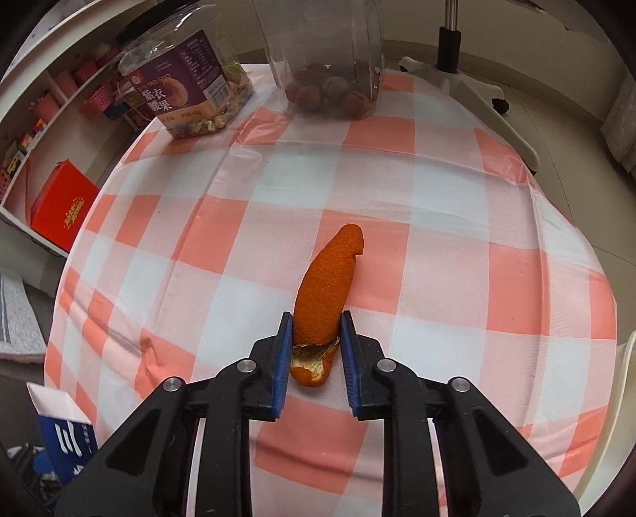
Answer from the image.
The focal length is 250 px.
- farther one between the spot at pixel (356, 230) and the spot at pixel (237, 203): the spot at pixel (237, 203)
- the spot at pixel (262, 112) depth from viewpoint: 21.0 centimetres
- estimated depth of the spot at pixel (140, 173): 22.7 centimetres
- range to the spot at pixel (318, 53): 14.1 centimetres
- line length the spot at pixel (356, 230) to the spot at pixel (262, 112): 17.4 centimetres
